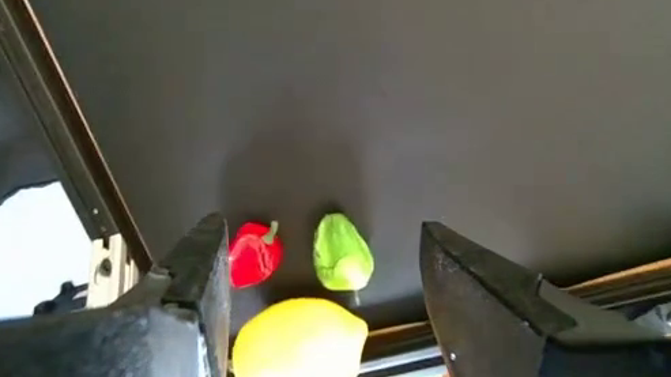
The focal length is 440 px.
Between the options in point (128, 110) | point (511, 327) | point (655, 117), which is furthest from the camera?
point (128, 110)

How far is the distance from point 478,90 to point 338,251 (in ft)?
0.34

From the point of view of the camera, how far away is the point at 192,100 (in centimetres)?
23.4

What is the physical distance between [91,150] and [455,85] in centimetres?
20.5

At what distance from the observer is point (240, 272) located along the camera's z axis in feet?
0.79

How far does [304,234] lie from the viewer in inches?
9.92

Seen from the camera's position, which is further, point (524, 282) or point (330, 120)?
point (330, 120)

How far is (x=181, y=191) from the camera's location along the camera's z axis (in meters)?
0.25

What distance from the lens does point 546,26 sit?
203 millimetres

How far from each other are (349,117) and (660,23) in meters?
0.14

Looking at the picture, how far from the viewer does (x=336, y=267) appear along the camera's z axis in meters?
0.22

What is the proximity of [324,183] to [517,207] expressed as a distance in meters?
0.10

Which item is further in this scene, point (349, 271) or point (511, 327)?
point (349, 271)

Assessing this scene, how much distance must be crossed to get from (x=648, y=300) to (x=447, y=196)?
0.11 metres

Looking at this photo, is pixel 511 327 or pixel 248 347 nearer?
pixel 511 327

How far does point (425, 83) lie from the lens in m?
0.22

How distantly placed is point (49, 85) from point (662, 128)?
1.033ft

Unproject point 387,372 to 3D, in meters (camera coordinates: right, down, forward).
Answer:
(0.029, 0.105, 0.259)

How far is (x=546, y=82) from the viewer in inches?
8.31

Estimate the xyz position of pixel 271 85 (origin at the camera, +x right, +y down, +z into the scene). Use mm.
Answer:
(-33, -53, 226)

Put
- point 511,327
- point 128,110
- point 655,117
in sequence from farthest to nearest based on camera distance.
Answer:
point 128,110, point 655,117, point 511,327

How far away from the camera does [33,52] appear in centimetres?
23.1

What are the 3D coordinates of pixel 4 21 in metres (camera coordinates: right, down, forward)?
(-0.176, -0.089, 0.223)
